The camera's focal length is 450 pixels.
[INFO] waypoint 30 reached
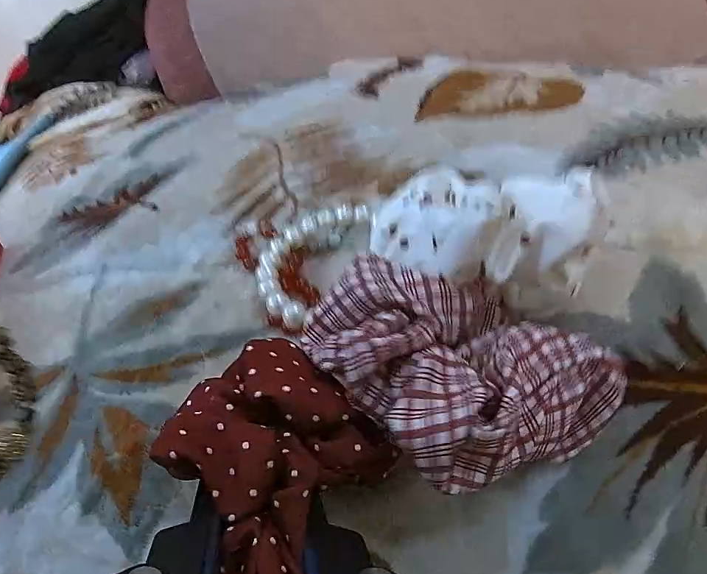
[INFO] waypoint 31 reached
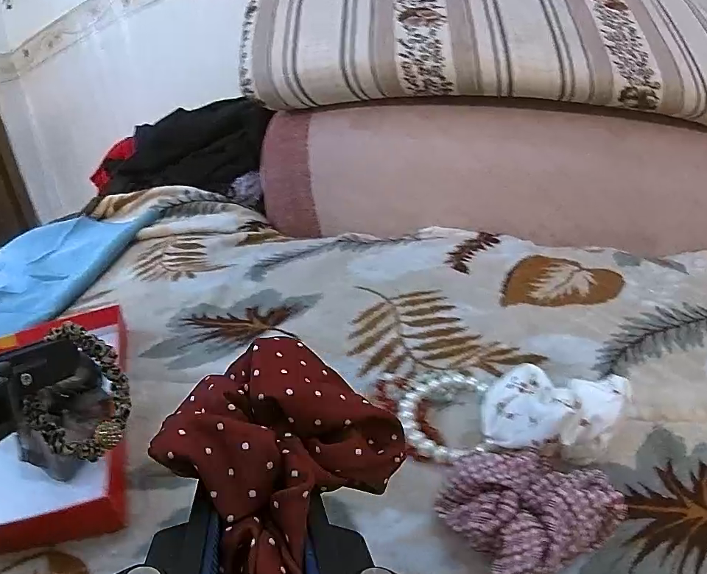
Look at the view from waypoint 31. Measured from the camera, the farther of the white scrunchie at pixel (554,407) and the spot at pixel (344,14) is the spot at pixel (344,14).
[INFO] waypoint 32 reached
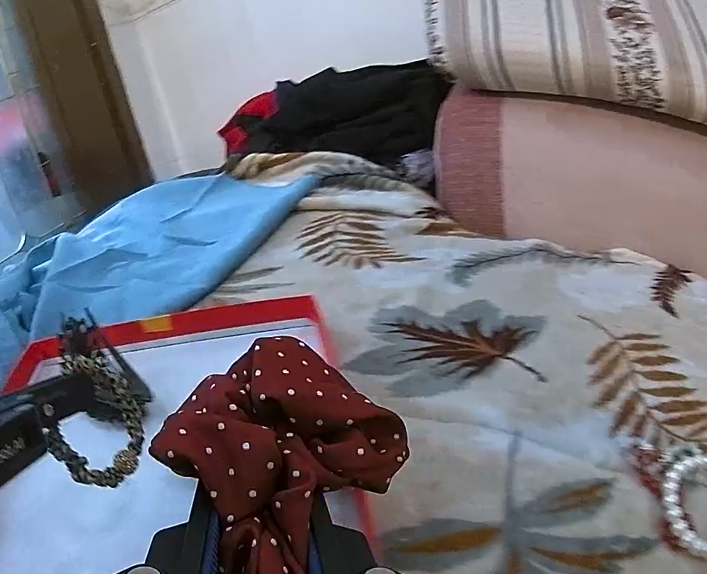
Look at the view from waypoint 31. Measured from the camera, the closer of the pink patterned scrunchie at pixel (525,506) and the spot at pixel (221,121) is the pink patterned scrunchie at pixel (525,506).
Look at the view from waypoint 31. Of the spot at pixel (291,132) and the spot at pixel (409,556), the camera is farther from the spot at pixel (291,132).
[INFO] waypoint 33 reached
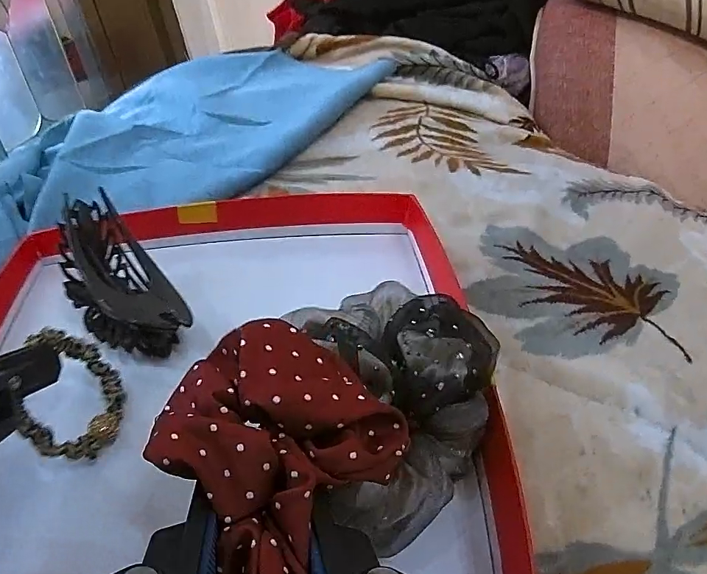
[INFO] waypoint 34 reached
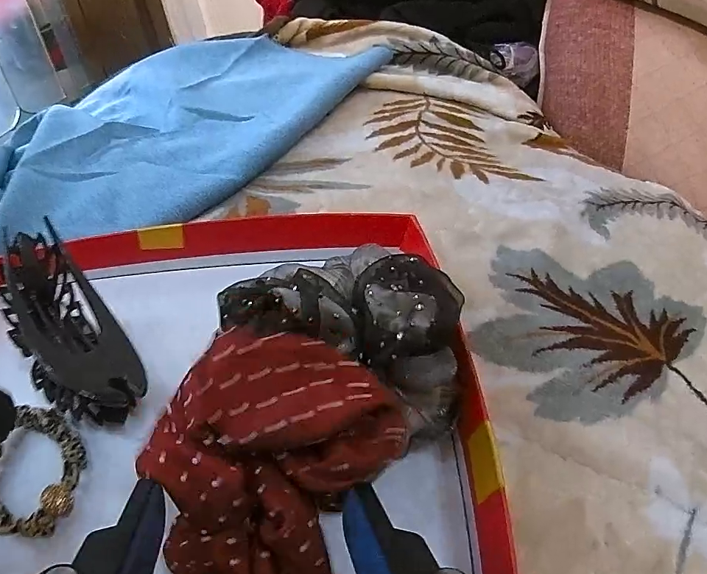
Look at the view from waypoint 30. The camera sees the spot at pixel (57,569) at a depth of 113 millimeters.
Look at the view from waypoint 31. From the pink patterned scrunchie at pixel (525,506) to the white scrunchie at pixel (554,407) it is 50 millimeters.
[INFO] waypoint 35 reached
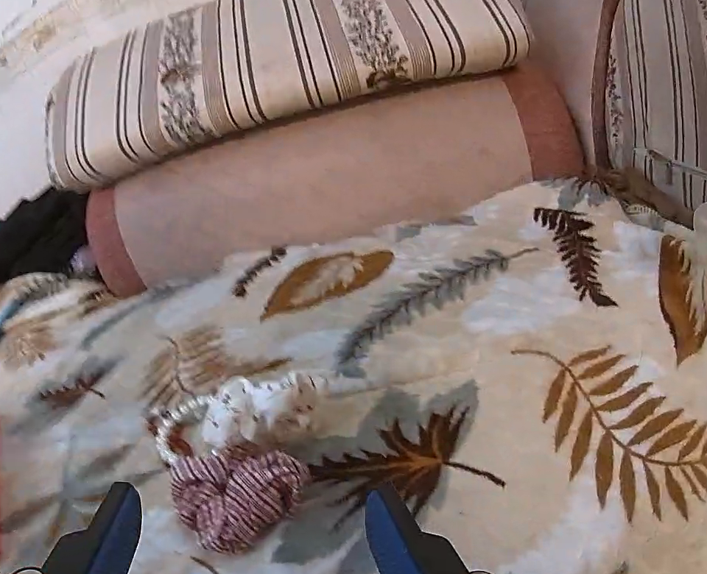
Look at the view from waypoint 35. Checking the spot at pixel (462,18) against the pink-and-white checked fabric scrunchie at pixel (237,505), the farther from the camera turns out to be the spot at pixel (462,18).
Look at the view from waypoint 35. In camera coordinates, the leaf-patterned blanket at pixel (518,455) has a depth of 255 millimeters.
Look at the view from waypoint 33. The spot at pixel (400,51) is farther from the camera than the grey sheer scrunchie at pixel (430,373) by 393 millimeters.
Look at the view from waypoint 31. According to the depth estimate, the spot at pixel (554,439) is 206 millimeters from the camera.
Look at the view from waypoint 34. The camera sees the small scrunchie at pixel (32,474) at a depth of 141 millimeters.
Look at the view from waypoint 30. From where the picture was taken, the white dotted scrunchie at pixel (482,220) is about 126 millimeters away.
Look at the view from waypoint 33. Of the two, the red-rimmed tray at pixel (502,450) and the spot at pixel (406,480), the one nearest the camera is the spot at pixel (406,480).
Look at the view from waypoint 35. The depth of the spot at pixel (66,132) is 592 millimeters.
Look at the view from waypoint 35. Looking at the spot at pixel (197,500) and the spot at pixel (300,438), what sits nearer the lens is the spot at pixel (197,500).
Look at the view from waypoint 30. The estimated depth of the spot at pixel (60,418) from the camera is 168 millimeters.
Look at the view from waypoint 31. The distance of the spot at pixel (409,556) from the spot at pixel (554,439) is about 94 millimeters.
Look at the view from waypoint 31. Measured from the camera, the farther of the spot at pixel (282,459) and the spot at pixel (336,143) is the spot at pixel (336,143).
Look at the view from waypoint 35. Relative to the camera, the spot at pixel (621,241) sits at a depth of 423 millimeters.
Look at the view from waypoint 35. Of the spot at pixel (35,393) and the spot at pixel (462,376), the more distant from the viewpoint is the spot at pixel (35,393).
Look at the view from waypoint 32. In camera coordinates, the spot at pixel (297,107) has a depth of 789 millimeters.
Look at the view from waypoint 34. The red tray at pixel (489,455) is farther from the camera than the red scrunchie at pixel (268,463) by 24 millimeters.
